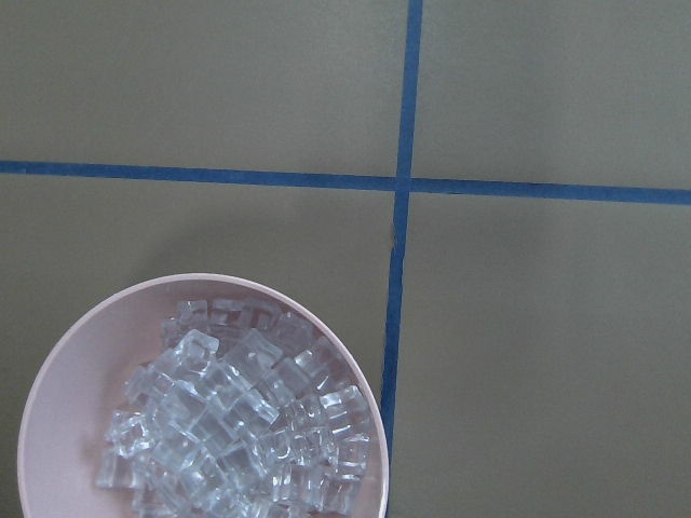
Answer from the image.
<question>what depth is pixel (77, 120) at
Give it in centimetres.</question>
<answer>38.1</answer>
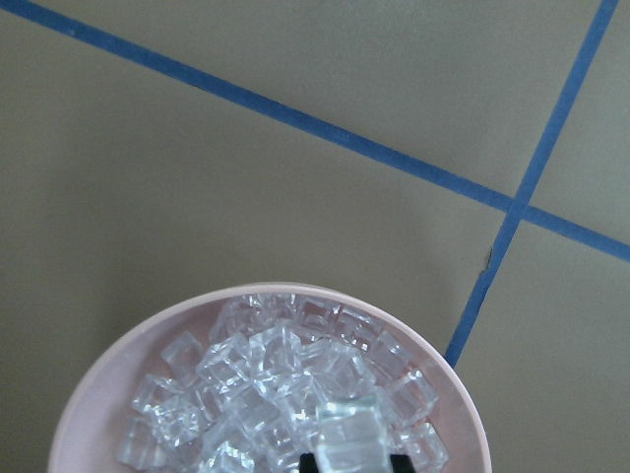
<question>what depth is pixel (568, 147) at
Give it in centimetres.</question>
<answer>28.7</answer>
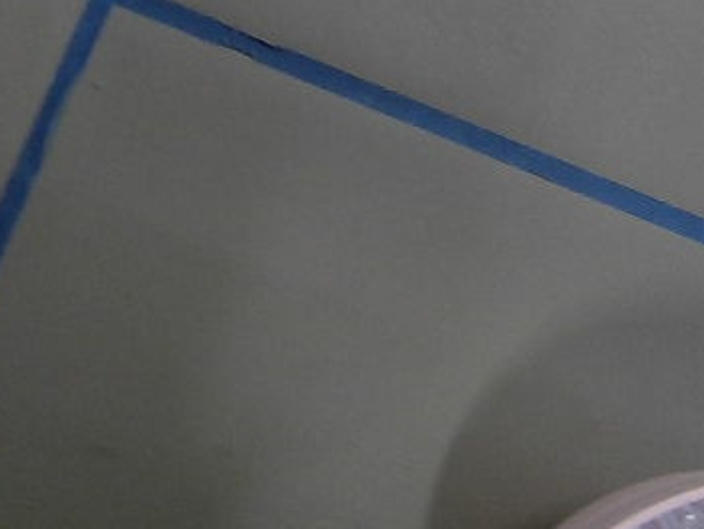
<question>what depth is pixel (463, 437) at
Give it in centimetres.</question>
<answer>38.2</answer>
